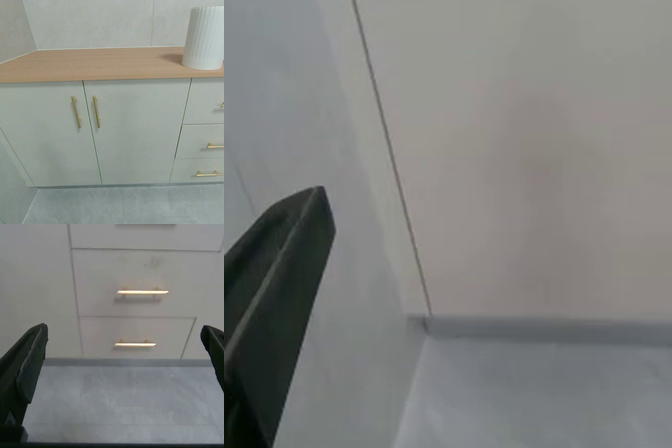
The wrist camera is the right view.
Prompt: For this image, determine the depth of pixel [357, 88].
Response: 66.3cm

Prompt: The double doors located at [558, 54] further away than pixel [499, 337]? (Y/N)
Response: N

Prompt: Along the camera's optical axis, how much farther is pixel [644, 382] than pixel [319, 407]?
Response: 23.6cm

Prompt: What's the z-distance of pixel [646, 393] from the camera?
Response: 84.2cm

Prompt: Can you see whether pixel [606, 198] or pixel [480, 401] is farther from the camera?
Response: pixel [480, 401]

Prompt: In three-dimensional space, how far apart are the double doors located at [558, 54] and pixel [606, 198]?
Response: 18.0cm

